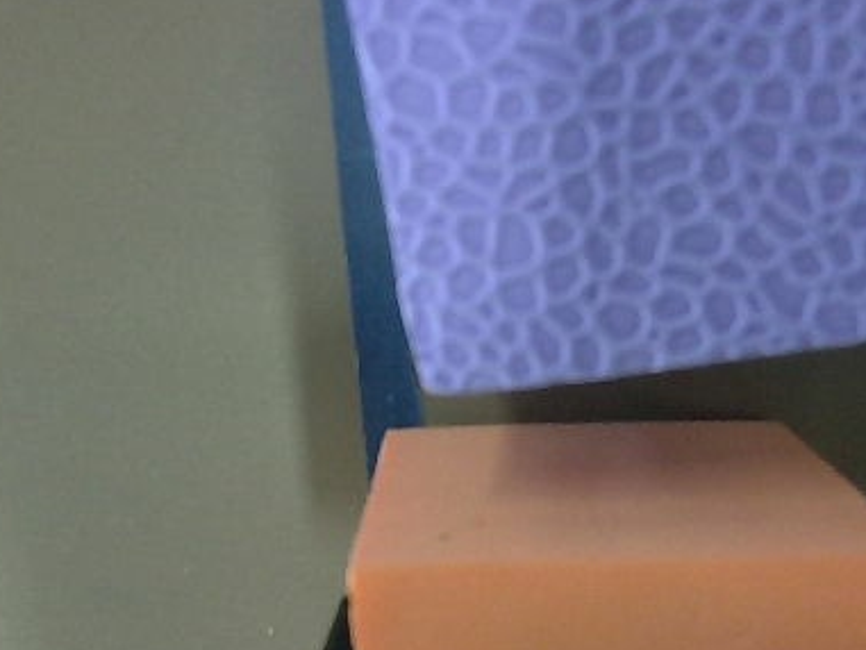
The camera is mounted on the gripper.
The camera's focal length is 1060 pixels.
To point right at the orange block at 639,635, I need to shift 0.1 cm to the right and 2.0 cm up.
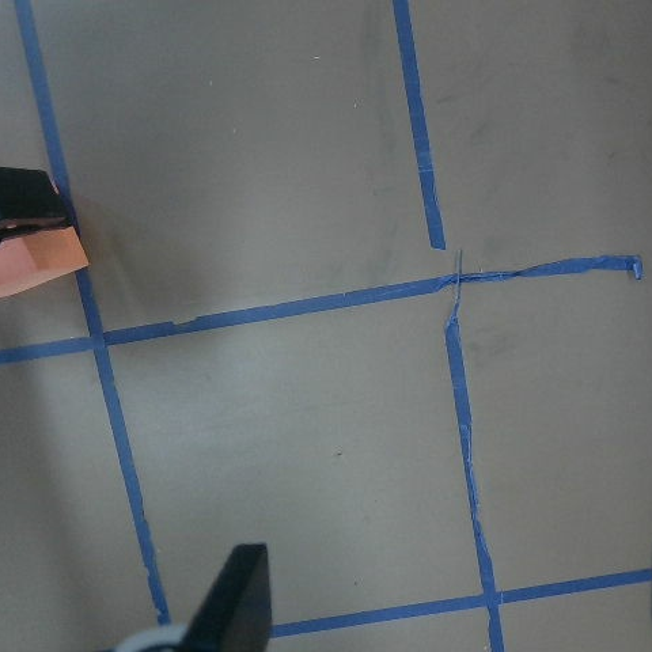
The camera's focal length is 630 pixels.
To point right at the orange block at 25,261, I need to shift 24.6 cm to the left and 7.5 cm up.
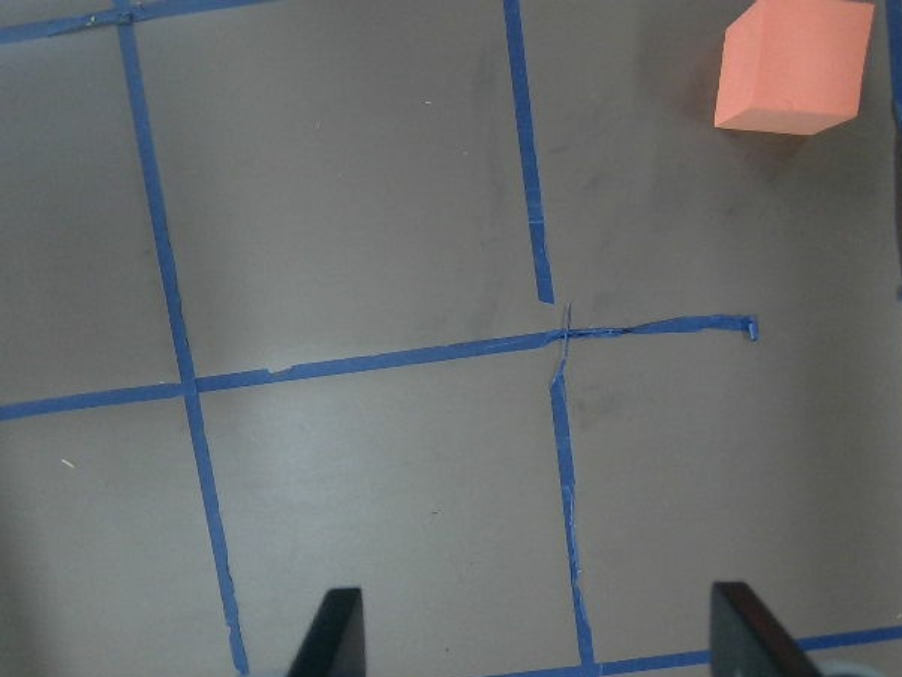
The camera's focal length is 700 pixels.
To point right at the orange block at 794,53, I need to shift 15.7 cm to the right and 20.3 cm up.
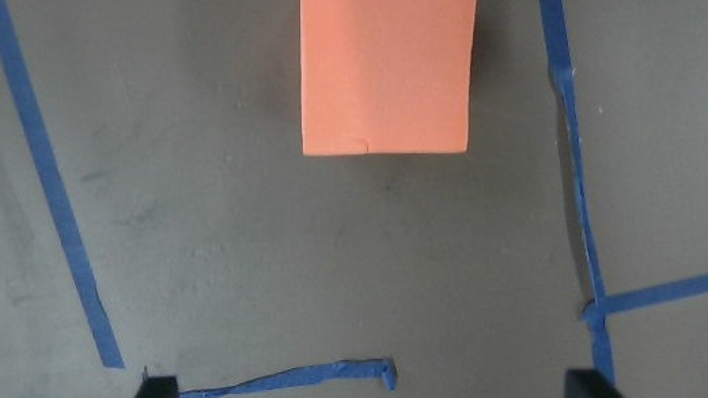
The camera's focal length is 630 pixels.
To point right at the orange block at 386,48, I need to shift 1.0 cm to the right and 9.0 cm up.
